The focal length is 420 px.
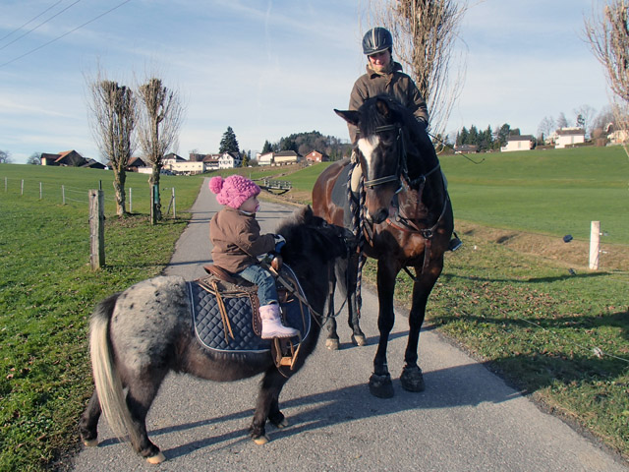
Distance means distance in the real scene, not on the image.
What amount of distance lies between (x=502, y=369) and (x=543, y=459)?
1.57 metres

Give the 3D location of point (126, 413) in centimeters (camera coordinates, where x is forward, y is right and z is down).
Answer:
(289, -131, 123)

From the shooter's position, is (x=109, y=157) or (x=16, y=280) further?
(x=109, y=157)

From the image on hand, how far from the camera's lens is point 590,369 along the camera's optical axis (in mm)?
4586

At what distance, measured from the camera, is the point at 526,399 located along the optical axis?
3.96 metres

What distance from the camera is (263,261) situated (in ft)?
11.0

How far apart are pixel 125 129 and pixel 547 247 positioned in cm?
1859

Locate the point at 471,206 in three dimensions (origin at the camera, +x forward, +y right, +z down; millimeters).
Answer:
(29281, 11054, -2114)

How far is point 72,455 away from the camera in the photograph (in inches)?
120

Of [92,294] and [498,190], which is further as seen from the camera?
[498,190]

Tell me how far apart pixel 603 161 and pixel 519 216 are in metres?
47.3

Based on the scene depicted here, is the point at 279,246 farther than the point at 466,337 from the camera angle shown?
No

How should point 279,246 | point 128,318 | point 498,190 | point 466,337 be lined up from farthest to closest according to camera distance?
1. point 498,190
2. point 466,337
3. point 279,246
4. point 128,318

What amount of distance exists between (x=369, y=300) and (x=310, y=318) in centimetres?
408

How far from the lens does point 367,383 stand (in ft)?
14.1

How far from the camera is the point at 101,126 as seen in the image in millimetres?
19047

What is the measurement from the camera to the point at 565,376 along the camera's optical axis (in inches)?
172

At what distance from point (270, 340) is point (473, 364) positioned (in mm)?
2723

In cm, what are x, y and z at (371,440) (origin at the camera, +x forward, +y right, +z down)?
(331, 45, 163)

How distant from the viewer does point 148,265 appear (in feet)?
32.0

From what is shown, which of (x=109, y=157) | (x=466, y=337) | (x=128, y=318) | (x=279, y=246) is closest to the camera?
(x=128, y=318)

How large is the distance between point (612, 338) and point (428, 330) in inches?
94.7

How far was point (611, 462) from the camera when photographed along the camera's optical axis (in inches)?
121
